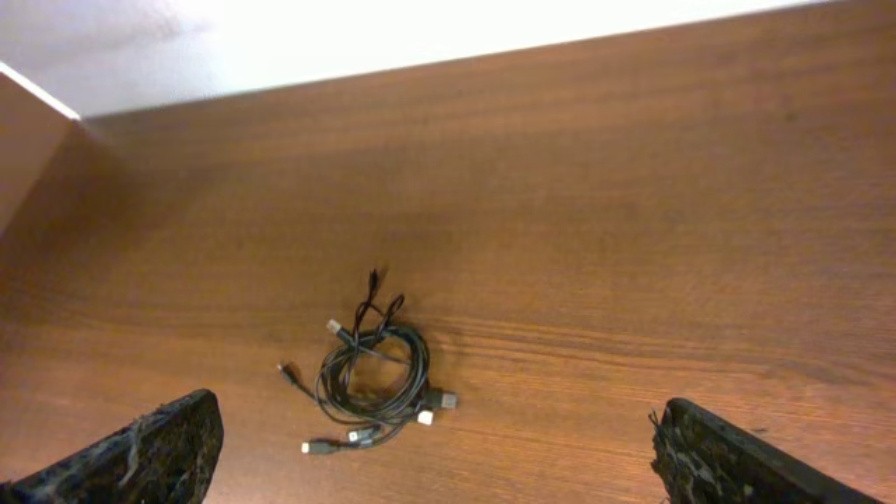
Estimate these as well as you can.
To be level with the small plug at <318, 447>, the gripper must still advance 0.250 meters.
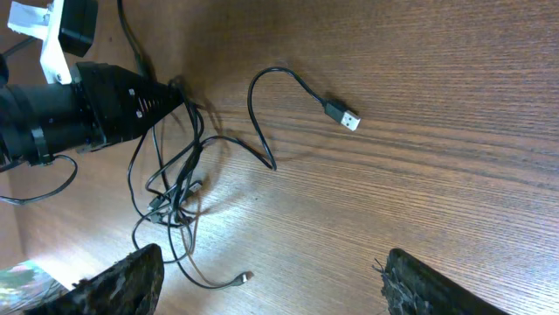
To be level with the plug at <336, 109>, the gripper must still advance 0.150 meters.
